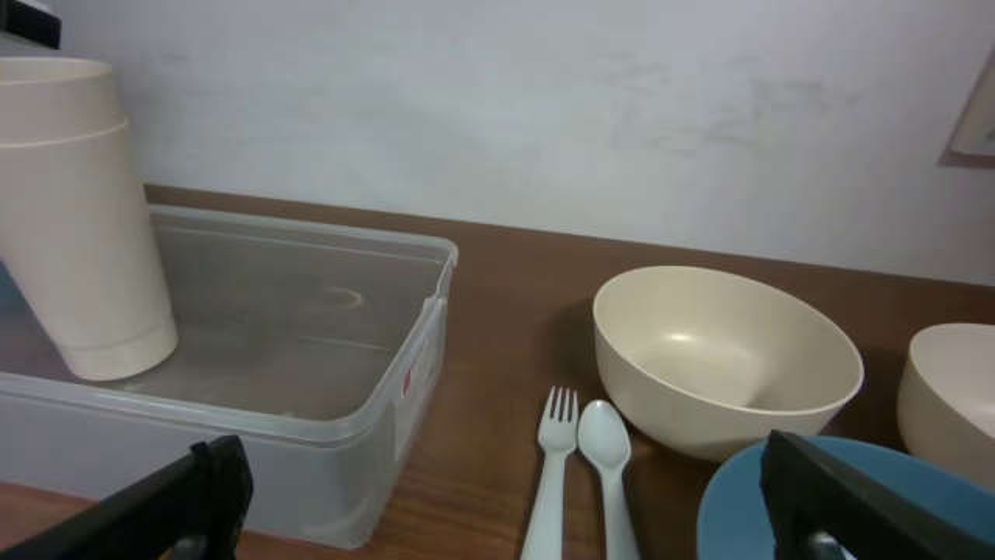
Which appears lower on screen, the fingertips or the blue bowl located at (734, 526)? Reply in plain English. In the picture, the blue bowl located at (734, 526) appears lower than the fingertips.
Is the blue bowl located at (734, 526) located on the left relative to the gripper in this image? no
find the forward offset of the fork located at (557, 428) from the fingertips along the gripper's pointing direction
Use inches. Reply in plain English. The forward offset of the fork located at (557, 428) from the gripper's fingertips along the gripper's pointing direction is 7.3 in.
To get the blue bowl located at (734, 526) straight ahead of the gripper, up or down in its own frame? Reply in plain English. For pointing at the blue bowl located at (734, 526), the required vertical shift in the end effector's frame is down.
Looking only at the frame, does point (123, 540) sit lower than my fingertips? Yes.
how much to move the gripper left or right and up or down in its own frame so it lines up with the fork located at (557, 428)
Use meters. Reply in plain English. To line the gripper up with the fork located at (557, 428) in its own frame, it should move 0.041 m right and 0.154 m down.
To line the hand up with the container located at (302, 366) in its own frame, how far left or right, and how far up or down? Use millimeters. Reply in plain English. To line the gripper up with the container located at (302, 366) in its own frame, it should move 146 mm left and 148 mm down.
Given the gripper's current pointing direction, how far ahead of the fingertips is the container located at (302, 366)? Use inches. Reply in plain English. Ignoring sideways offset, the container located at (302, 366) is ahead of the fingertips along the gripper's pointing direction by 9.7 in.
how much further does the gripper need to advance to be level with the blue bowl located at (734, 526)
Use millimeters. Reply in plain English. The remaining forward travel before the fingers are even with the blue bowl located at (734, 526) is 89 mm.
